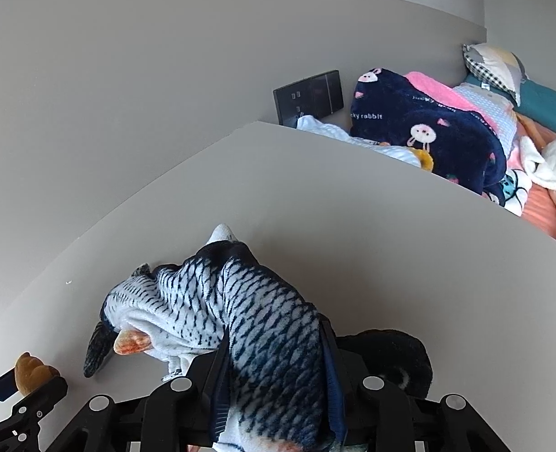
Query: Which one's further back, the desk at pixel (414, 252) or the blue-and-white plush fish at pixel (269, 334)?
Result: The desk is the farther one.
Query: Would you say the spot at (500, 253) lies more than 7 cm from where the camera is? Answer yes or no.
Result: Yes.
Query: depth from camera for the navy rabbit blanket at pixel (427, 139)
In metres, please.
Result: 0.381 m from the camera.
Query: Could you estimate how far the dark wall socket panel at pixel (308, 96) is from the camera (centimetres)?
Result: It's about 46.3 cm away.
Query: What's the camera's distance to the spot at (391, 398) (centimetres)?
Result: 6.2 cm from the camera.
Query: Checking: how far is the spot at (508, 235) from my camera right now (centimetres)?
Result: Somewhere near 18.1 cm.
